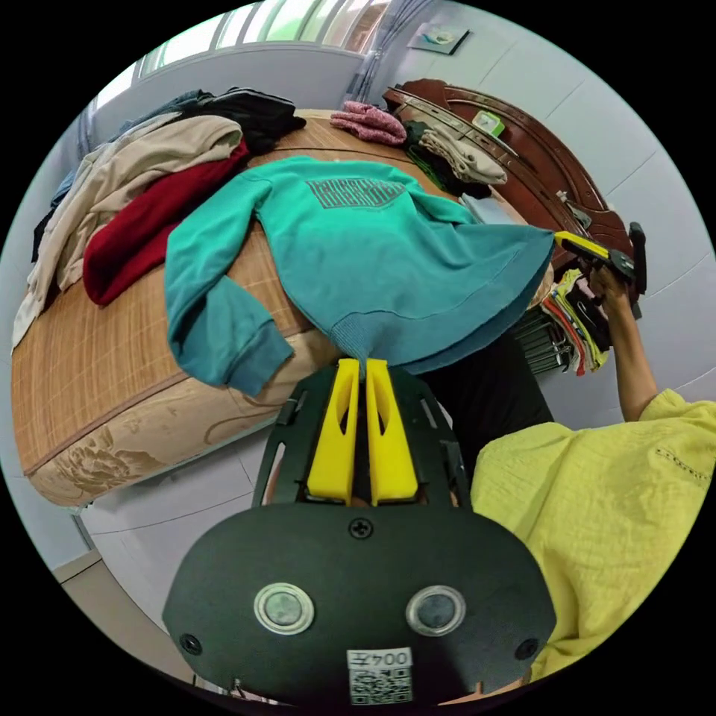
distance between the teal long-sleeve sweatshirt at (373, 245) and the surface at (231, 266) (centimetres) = 28.3
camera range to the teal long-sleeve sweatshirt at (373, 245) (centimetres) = 40.1
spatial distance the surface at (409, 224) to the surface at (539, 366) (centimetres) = 97.6
